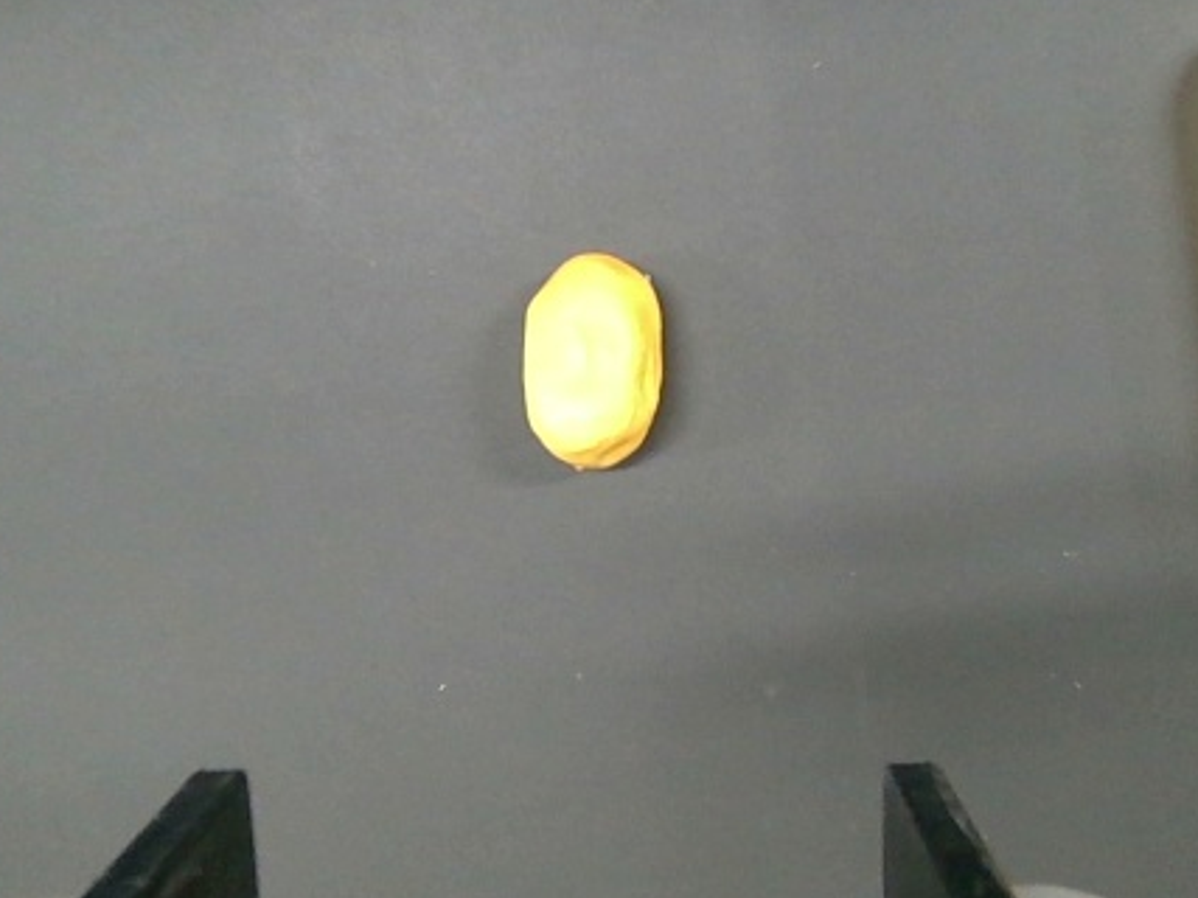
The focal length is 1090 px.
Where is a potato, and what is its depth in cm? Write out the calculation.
Pixel: (590, 363)
Edge pixels: (594, 253), (594, 470)
Apparent span = 470 − 253 = 217 px
Actual span ≈ 9.4 cm
Depth = focal length × actual span / apparent span = 1090 × 9.4 / 217 = 47.2 cm
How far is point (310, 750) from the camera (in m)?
0.537
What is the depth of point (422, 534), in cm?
52.2
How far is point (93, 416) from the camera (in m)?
0.517
